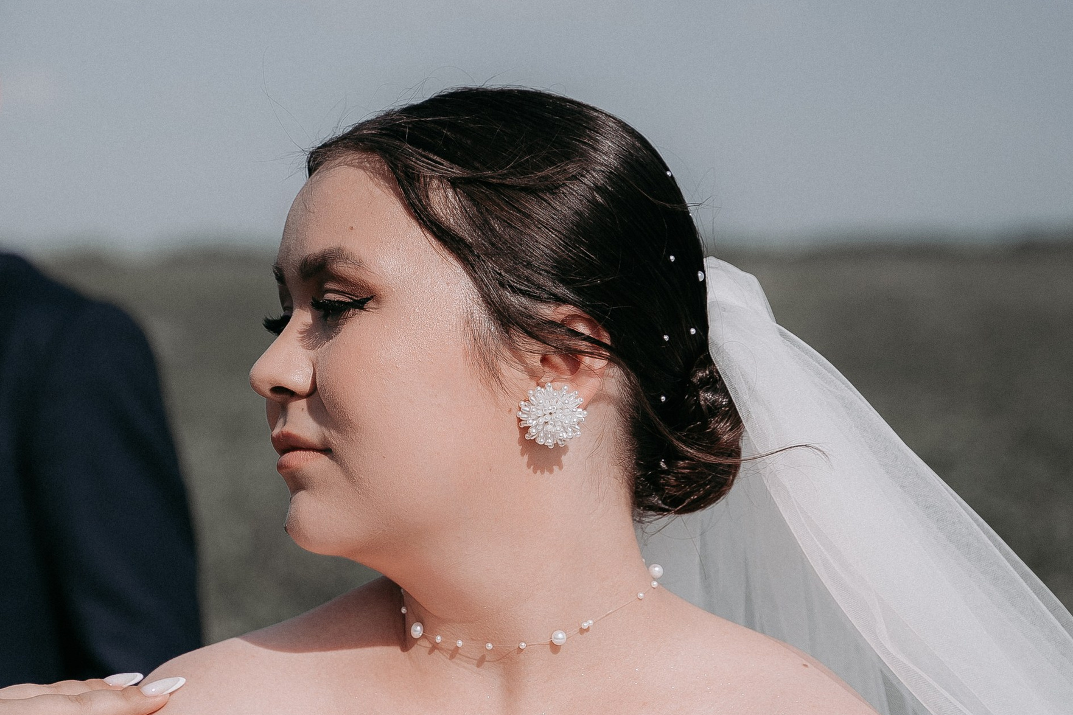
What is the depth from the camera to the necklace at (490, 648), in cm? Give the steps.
Edges: (402, 620), (663, 586)
Real size across the line of sight: about 12.8 cm
Apparent size = sqrt((663 - 402)^2 + (620 - 586)^2) = 263 px
Focal length: about 3950 px
Depth = focal length * real size / apparent size = 3950 * 12.8 / 263 = 192.2 cm
